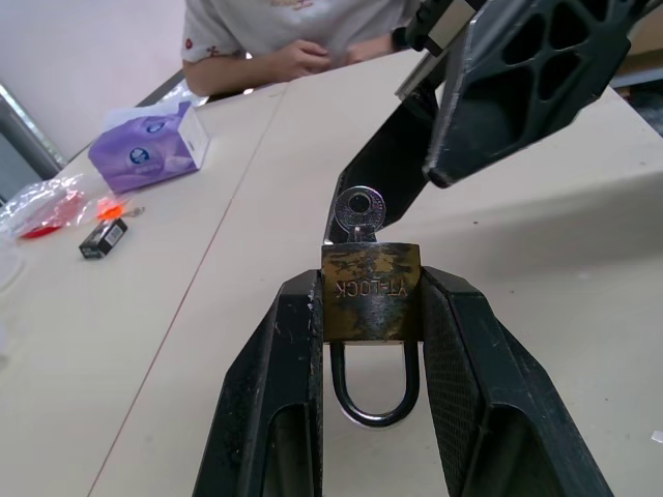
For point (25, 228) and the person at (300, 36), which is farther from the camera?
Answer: It would be the person at (300, 36).
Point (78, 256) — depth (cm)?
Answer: It's about 45.0 centimeters away.
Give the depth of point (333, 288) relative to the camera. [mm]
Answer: About 97 millimeters from the camera.
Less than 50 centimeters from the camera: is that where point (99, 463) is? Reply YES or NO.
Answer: YES
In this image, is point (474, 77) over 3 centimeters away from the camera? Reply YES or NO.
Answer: YES
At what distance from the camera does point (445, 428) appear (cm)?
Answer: Point (445, 428) sits about 7.4 centimeters away.
